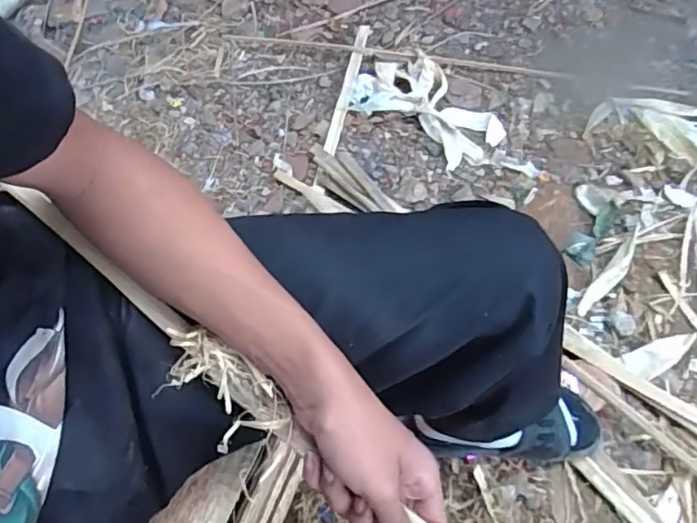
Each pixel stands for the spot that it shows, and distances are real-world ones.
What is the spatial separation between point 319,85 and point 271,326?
0.909 meters

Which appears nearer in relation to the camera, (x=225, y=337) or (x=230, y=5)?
(x=225, y=337)

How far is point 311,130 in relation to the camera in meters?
1.096

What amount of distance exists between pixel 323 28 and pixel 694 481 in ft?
3.517

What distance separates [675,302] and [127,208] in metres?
0.911

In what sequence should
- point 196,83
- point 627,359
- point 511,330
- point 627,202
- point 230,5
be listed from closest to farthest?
point 511,330, point 627,359, point 627,202, point 196,83, point 230,5

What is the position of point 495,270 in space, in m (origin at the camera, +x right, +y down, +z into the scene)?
(0.098, 0.003, 0.392)

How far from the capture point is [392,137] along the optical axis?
1111 millimetres

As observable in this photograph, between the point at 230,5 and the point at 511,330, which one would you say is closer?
the point at 511,330

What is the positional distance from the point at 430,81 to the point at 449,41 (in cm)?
17.6

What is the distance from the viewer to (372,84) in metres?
1.151

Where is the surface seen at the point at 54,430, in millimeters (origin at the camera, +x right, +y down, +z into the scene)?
(-175, 99, 332)

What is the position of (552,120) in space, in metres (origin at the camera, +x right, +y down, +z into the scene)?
(0.406, -0.290, 1.142)

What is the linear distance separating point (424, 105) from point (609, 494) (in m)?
0.719

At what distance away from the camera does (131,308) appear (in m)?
0.405

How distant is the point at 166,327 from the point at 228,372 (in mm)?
57

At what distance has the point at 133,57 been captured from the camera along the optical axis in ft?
3.920

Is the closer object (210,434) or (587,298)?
(210,434)

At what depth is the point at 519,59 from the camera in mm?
1224

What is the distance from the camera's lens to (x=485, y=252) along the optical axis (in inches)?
15.52

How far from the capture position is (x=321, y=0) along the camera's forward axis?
125.7 cm

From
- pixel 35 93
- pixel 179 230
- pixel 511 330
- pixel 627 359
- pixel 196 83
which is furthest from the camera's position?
pixel 196 83

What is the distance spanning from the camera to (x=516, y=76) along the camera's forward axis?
1.200 m
